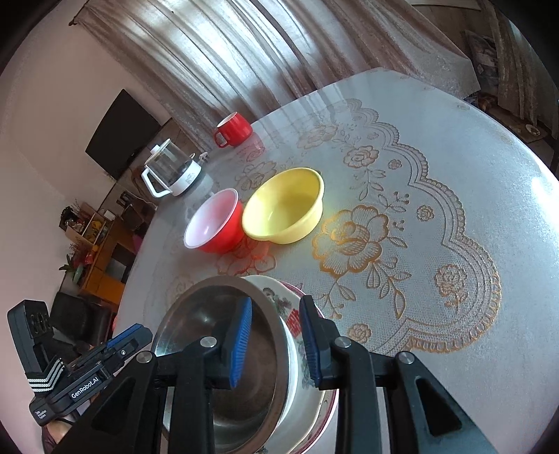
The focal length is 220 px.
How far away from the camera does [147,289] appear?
0.43 metres

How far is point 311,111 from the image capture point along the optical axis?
18.54 inches

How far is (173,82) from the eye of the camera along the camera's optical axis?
123.2cm

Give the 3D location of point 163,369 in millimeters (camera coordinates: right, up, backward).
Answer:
(-43, -48, -65)

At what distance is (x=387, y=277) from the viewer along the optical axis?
17.6cm

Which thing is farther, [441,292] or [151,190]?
[151,190]

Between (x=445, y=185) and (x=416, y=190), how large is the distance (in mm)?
38

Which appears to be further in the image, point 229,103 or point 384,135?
point 229,103

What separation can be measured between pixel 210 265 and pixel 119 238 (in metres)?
2.92

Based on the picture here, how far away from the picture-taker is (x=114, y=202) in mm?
2241

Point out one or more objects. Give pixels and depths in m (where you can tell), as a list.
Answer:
- plate (328, 402): 0.117 m
- white flowery bowl (276, 295)

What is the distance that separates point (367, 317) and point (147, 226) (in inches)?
106.77

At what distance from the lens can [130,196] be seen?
2167 mm

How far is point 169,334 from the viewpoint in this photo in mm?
190

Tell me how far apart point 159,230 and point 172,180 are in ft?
0.53

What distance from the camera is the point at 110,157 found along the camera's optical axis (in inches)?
67.80

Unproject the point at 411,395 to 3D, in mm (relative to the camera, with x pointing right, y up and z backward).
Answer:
(44, -48, -45)

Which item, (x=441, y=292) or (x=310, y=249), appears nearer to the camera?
(x=441, y=292)
